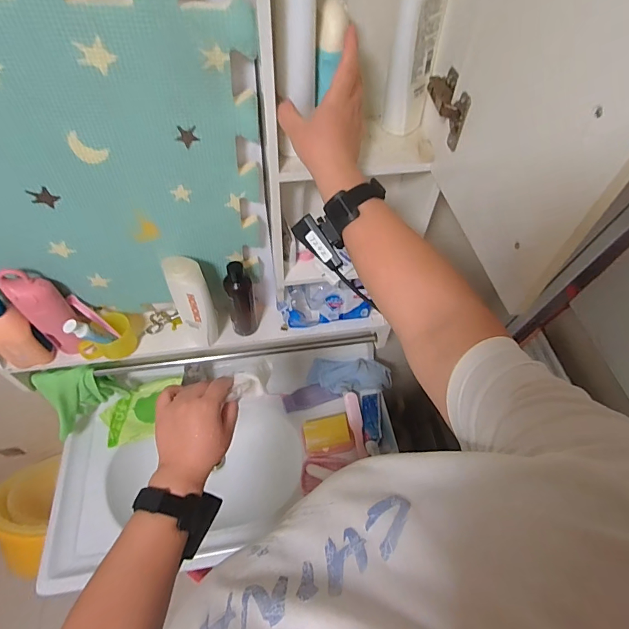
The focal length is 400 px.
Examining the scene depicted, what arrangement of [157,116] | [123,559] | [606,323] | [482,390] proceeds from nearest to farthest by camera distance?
[482,390] < [123,559] < [157,116] < [606,323]

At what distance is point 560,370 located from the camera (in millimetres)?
797

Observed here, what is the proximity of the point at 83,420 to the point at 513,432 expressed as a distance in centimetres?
105.8

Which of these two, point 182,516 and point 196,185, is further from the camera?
point 196,185

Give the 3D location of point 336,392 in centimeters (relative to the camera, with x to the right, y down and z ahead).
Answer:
(6.0, 21.7, 110.8)

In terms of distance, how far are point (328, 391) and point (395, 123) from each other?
29.04 inches

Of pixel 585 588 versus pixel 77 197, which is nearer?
pixel 585 588

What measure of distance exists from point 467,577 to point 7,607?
1.97 meters

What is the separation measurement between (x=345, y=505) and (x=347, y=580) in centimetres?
6.2

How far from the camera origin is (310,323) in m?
0.85

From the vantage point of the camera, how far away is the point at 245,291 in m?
0.77

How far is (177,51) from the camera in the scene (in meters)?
0.43

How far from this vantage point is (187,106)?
48.9cm

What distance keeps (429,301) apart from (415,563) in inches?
8.36

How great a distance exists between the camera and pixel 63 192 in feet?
1.83

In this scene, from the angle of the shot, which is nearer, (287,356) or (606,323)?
(606,323)

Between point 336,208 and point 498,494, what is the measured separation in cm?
30.3

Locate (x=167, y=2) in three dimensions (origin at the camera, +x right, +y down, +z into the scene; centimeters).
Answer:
(-14.6, -31.1, 39.8)

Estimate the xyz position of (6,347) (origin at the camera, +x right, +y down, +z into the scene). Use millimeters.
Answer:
(-545, 58, 708)

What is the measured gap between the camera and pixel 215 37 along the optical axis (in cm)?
43.1

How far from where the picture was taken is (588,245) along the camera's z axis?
66.3 cm

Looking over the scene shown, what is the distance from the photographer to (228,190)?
0.60m

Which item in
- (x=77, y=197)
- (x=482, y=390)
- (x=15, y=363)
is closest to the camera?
(x=482, y=390)
